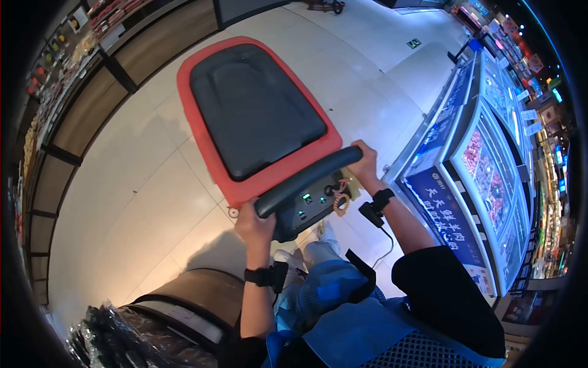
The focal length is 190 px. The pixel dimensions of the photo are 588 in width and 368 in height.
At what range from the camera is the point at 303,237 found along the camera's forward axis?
1267 millimetres

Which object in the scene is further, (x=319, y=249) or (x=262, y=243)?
(x=319, y=249)

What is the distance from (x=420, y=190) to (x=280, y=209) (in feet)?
4.018

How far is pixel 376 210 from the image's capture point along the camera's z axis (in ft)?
1.298

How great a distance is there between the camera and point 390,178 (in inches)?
51.87

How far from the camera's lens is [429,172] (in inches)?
40.19

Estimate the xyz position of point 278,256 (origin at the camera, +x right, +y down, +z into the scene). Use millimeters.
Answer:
(-132, 523, 1159)

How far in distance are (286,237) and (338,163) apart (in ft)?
0.840

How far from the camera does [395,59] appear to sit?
5.898 ft

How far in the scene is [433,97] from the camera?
176.8cm

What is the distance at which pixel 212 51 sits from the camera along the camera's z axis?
543 millimetres

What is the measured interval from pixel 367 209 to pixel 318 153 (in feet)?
0.670

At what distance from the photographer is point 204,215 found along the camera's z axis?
49.70 inches

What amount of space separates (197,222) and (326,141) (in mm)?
1175

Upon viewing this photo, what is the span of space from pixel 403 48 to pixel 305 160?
8.900 ft

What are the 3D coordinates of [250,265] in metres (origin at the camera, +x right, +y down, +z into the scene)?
(-0.097, 0.178, 0.342)

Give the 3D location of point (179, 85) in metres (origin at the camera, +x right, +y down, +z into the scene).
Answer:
(-0.478, -0.367, 0.583)

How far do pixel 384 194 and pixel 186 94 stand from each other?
0.703 m

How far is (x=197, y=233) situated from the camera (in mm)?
1211
